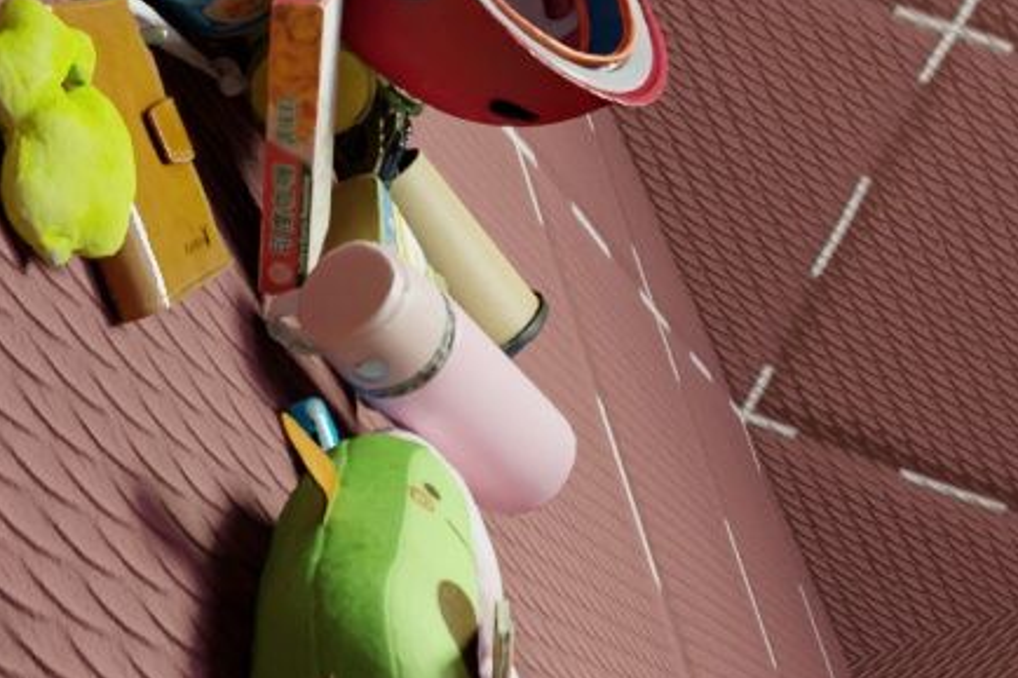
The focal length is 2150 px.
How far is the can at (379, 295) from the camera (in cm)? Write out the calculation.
Edges: (335, 191), (439, 371)
Actual size across the line of sight: about 11.2 cm
Size in the image = sqrt((439 - 335)^2 + (371 - 191)^2) = 208 px
Distance from the camera = focal length * actual size / size in the image = 2150 * 11.2 / 208 = 115.8 cm
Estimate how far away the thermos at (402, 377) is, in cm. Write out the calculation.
Edges: (309, 272), (566, 484)
Actual size across the line of sight: about 16.6 cm
Size in the image = sqrt((566 - 309)^2 + (484 - 272)^2) = 333 px
Distance from the camera = focal length * actual size / size in the image = 2150 * 16.6 / 333 = 107.2 cm
